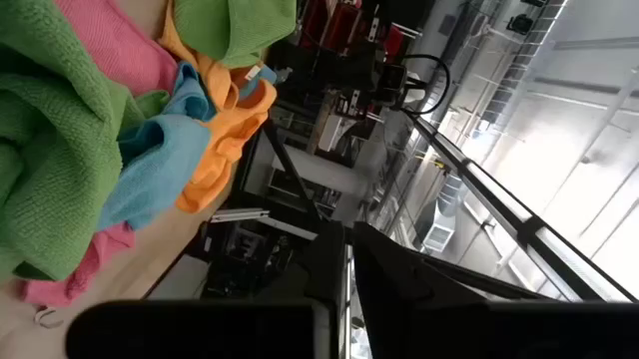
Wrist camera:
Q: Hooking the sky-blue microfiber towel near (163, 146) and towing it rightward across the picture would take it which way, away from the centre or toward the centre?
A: toward the centre
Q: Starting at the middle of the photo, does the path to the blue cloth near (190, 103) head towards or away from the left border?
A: towards
